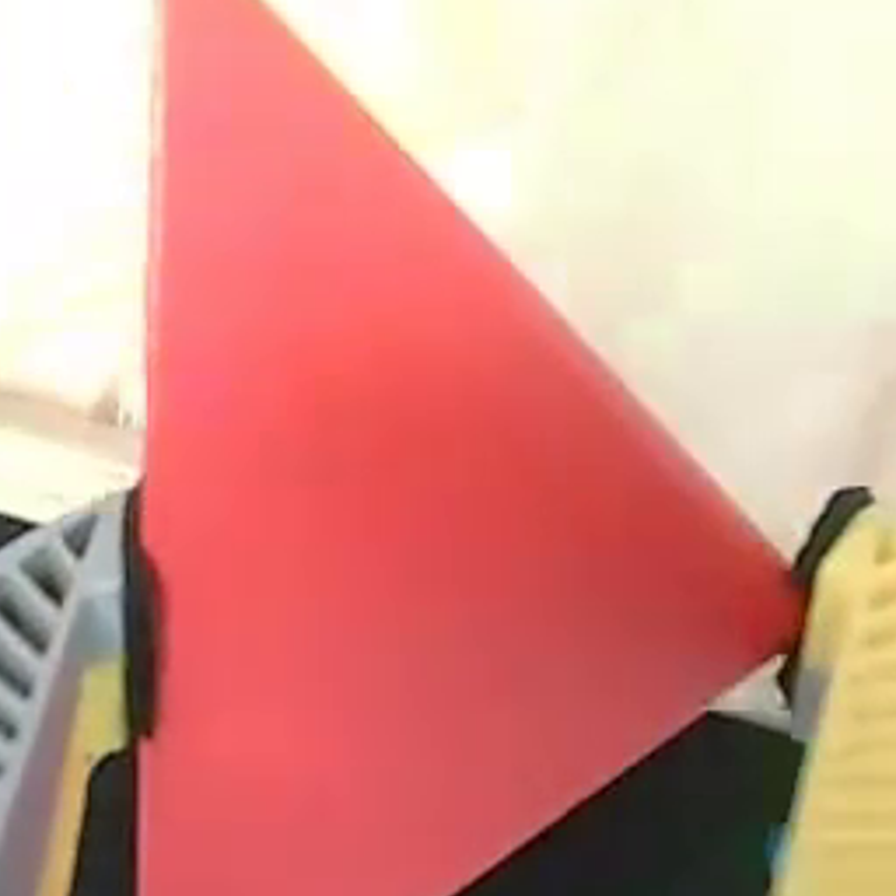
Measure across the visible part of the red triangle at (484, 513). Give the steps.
Physical size ≈ 4.4 cm
Endpoints: (141, 509), (736, 516)
Size in the image = √((736 - 141)² + (516 - 509)²) = 595 px
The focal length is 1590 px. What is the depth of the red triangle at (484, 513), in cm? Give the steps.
Depth = focal length × physical size / size in the image = 1590 × 4.4 / 595 = 11.8 cm
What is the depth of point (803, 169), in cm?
15.7
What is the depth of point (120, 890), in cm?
20.5
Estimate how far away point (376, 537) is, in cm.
12.0
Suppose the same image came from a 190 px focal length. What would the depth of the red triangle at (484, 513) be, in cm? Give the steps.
Depth = focal length × physical size / size in the image = 190 × 4.4 / 595 = 1.4 cm
